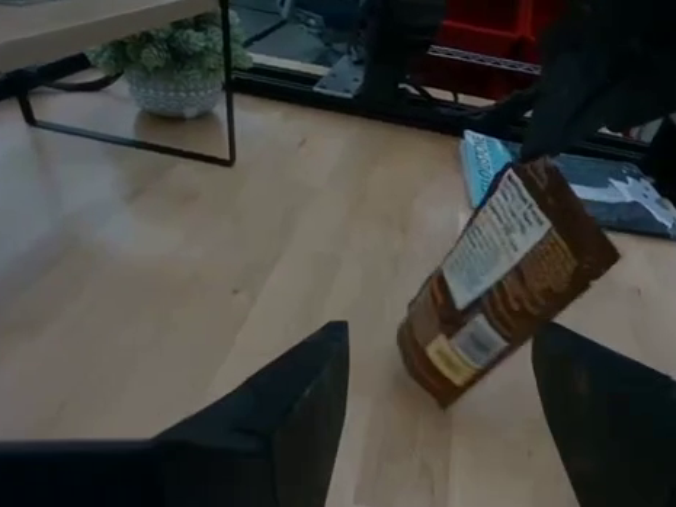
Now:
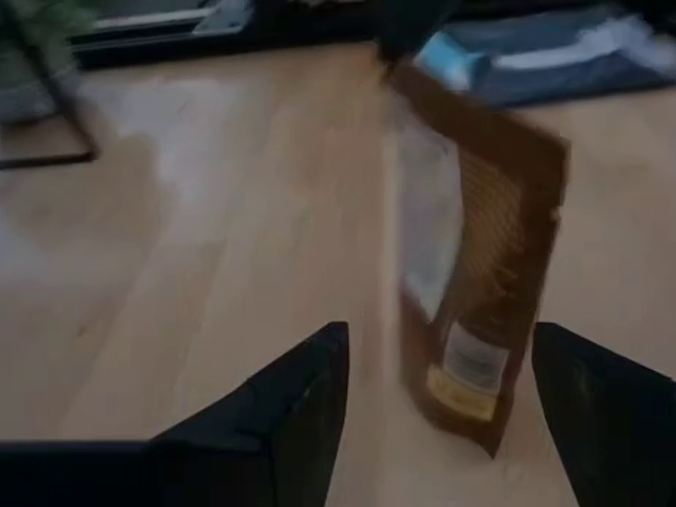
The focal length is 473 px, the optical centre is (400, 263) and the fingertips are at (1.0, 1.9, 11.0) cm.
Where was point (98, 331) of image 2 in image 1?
[246, 297]
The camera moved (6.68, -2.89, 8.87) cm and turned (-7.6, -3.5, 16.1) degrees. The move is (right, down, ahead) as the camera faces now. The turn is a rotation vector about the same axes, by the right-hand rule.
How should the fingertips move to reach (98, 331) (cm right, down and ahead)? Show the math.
Same point in image 1: (246, 297)
Lens distortion: small
Corrected for the turn = (246, 297) rotated by (7.6, 3.5, -16.1) degrees = (284, 271)
Disparity in x = 284 - 98 = 186 px
Pixels from centre = 284 - 400 = -116 px
Depth = (focal length * move right - pixels from centre * move ahead) / disparity = (473 * 6.68 - (-116) * 8.87) / 186 = (3159.64 - (-1028.92)) / 186 = 4188.56 / 186 = 22.5 cm
Right of the camera ~ -14.6 cm
Down from the camera ~ 3.3 cm
From the fingertips = (right, down, depth) - fingertips = (-14.6, 3.3, 22.5) - (1.0, 1.9, 11.0) = (-15.6, 1.4, 11.5) cm
If I closed now, would that point be between the fingertips? no
